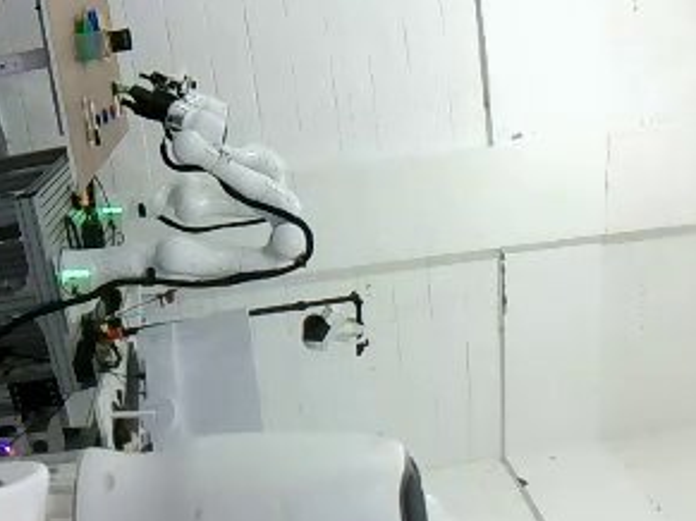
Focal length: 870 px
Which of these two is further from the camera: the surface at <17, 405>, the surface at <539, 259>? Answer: surface at <539, 259>
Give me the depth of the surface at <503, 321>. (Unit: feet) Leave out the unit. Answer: 15.7
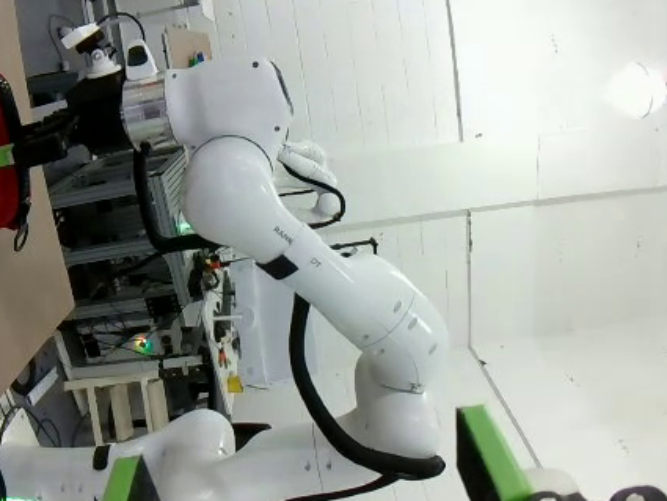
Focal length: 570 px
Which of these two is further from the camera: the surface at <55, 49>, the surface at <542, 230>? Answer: surface at <542, 230>
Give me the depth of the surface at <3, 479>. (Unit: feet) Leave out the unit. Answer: 2.4
